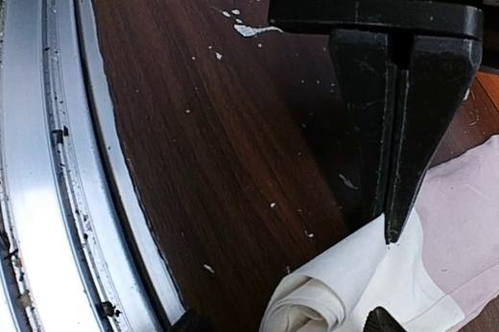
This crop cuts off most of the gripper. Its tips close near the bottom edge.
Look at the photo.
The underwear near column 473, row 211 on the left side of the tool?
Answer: nope
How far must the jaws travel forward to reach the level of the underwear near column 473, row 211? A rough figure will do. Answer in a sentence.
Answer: The fingertips would draw level with the underwear near column 473, row 211 after a forward move of 8 cm.
